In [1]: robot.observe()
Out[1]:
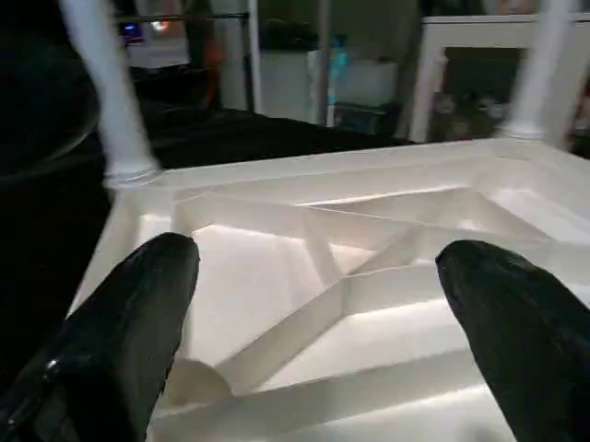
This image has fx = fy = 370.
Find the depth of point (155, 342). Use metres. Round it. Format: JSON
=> {"result_m": 0.08}
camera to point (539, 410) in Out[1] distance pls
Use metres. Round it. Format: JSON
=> {"result_m": 0.07}
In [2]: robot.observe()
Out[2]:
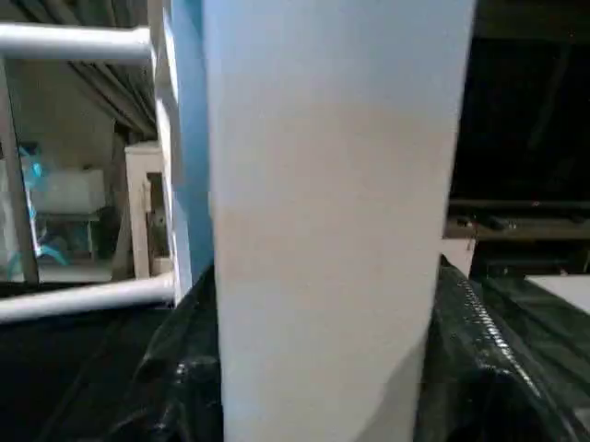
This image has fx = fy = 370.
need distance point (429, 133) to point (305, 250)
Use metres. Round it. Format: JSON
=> {"result_m": 0.03}
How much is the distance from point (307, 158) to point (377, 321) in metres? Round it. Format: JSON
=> {"result_m": 0.03}
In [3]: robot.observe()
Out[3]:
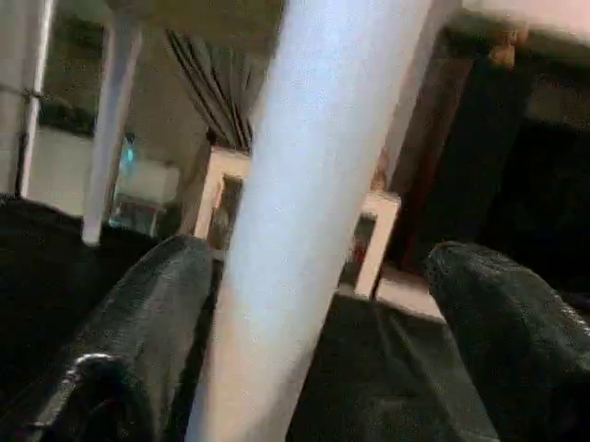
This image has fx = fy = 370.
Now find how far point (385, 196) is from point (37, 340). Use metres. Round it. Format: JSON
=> {"result_m": 1.03}
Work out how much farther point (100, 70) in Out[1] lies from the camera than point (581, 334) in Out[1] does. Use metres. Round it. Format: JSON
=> {"result_m": 0.27}
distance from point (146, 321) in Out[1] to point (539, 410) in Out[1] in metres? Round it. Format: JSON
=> {"result_m": 0.08}
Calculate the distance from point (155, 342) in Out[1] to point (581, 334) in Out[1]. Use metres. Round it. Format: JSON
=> {"result_m": 0.08}
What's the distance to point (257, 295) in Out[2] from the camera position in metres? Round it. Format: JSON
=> {"result_m": 0.07}
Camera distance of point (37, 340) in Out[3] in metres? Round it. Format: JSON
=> {"result_m": 0.35}
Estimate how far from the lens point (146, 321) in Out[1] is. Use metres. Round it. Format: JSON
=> {"result_m": 0.07}
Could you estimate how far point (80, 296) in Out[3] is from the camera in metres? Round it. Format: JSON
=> {"result_m": 0.46}
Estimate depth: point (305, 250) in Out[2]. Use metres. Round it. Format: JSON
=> {"result_m": 0.06}
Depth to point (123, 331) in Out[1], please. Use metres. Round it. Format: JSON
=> {"result_m": 0.07}
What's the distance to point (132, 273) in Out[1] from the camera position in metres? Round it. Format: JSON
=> {"result_m": 0.08}
